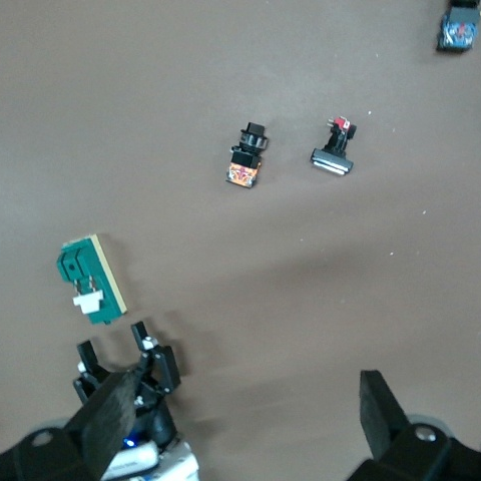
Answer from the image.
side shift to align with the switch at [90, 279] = 229 millimeters left
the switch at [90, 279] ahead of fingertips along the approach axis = 355 millimeters
